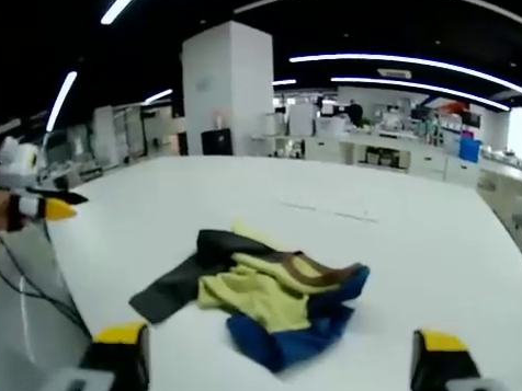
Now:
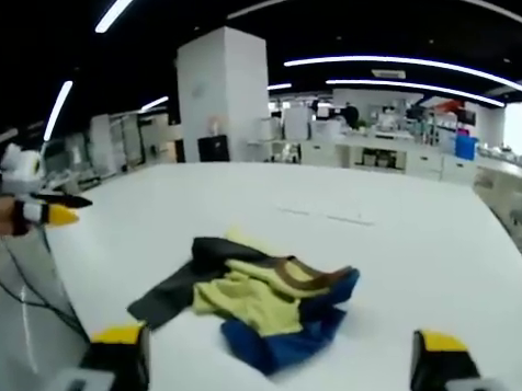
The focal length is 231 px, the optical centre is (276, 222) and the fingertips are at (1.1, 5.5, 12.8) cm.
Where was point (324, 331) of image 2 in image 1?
[332, 328]
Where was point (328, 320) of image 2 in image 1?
[337, 317]
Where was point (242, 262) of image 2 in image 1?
[249, 256]
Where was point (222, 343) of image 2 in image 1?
[228, 339]
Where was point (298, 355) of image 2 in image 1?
[306, 352]
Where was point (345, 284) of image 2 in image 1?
[355, 281]
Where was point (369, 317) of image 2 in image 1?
[375, 314]
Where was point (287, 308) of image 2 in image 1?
[296, 304]
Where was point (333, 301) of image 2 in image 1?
[342, 298]
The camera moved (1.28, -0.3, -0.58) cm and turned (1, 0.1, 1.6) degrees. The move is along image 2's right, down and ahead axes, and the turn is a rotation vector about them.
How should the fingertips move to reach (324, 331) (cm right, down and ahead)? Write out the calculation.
In image 1: (332, 328)
Lens distortion: too large to triangulate
Depth ~ 27.0 cm
Right of the camera ~ 6.1 cm
Down from the camera ~ 14.0 cm
Offset = (right, down, depth) - fingertips = (6.1, 14.0, 27.0) - (1.1, 5.5, 12.8) = (5.0, 8.5, 14.2) cm
Between the fingers? no
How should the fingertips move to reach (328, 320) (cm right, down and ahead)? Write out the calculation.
In image 1: (337, 317)
Lens distortion: small
Without the rotation = (337, 317) rotated by (-1, -0.1, -1.6) degrees = (340, 320)
Disparity in x = 340 - 328 = 12 px
Pixels from centre = 340 - 276 = 64 px
Depth = (focal length * move right - pixels from centre * move ahead) / disparity = (231 * 1.28 - 64 * (-0.58)) / 12 = (295.68 - (-37.12)) / 12 = 332.8 / 12 = 27.7 cm
Right of the camera ~ 6.8 cm
Down from the camera ~ 12.8 cm
Offset = (right, down, depth) - fingertips = (6.8, 12.8, 27.7) - (1.1, 5.5, 12.8) = (5.7, 7.3, 14.9) cm
Between the fingers? no
